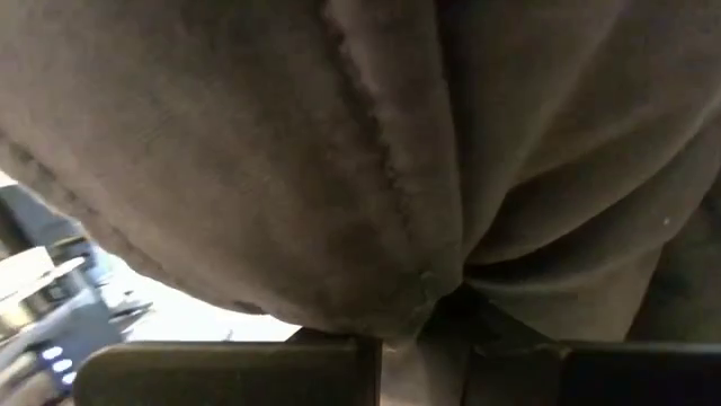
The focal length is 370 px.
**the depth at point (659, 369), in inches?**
approximately 1.4 inches

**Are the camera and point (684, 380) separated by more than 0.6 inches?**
yep

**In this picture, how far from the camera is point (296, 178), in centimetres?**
approximately 6.0 centimetres

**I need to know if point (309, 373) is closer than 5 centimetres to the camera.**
yep

